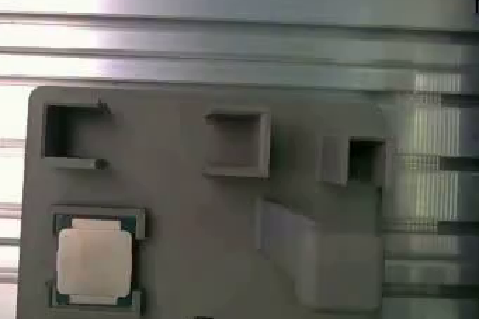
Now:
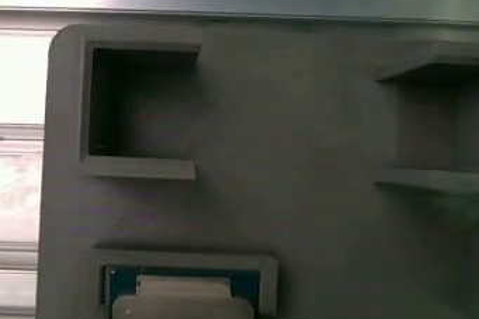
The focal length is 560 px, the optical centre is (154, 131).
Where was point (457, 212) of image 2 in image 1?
[247, 188]
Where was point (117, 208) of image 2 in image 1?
[64, 184]
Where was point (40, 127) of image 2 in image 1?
[22, 140]
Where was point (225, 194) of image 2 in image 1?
[122, 177]
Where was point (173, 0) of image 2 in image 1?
[96, 72]
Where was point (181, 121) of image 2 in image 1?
[99, 138]
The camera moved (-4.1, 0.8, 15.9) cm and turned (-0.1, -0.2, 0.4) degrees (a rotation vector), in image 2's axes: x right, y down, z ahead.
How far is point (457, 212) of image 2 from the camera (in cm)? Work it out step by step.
Same point in image 1: (247, 188)
Lens distortion: small
With the camera's turn undone = (247, 188) rotated by (0.1, 0.2, -0.4) degrees = (249, 186)
Parallax in x = 249 - 457 = -208 px
Pixels from centre = 249 - 154 = 95 px
Depth = (focal length × move right - pixels from centre × move ahead) / parallax = (560 × (-4.1) - 95 × 15.9) / (-208) = (-2296 - 1510.5) / (-208) = -3806.5 / (-208) = 18.3 cm
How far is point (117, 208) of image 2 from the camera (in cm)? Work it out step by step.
Same point in image 1: (64, 184)
Lens distortion: small
With the camera's turn undone = (64, 184) rotated by (0.1, 0.2, -0.4) degrees = (66, 184)
Parallax in x = 66 - 117 = -51 px
Pixels from centre = 66 - 154 = -88 px
Depth = (focal length × move right - pixels from centre × move ahead) / parallax = (560 × (-4.1) - (-88) × 15.9) / (-51) = (-2296 - (-1399.2)) / (-51) = -896.8 / (-51) = 17.6 cm
